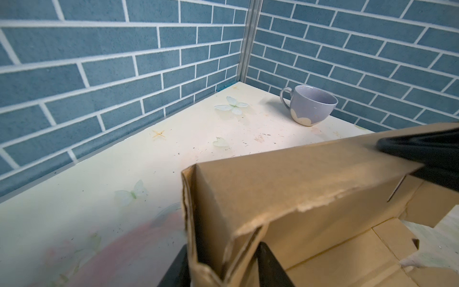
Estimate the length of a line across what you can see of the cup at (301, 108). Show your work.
Actual span ≈ 12.5 cm
Edges: (295, 121), (314, 87)
Span in the image = √((314 − 295)² + (121 − 87)²) = 39 px
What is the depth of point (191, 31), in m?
0.40
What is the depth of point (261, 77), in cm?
69.8
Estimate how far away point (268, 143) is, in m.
0.39
